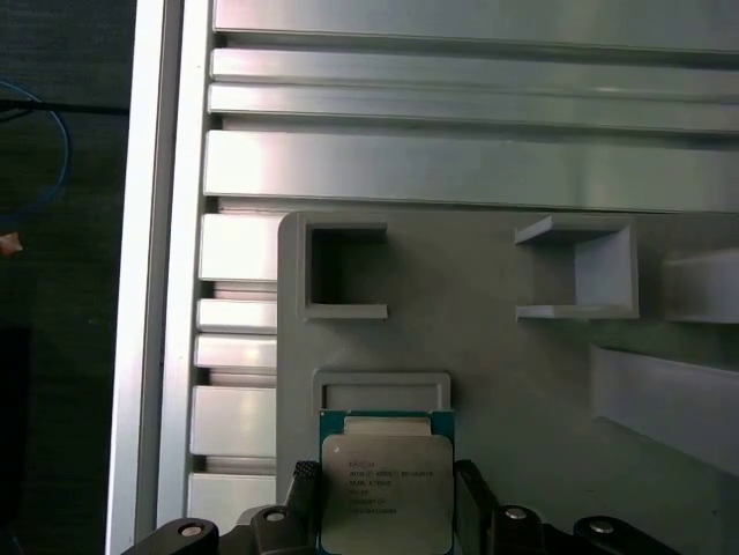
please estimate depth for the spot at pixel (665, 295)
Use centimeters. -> 20.6cm.
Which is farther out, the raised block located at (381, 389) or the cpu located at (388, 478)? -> The raised block.
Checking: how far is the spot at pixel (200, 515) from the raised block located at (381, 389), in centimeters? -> 10.3cm.
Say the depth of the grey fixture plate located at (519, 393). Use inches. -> 8.0in.
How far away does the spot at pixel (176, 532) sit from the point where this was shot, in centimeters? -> 9.8cm.
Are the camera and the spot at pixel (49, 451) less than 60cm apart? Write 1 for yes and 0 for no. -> 0
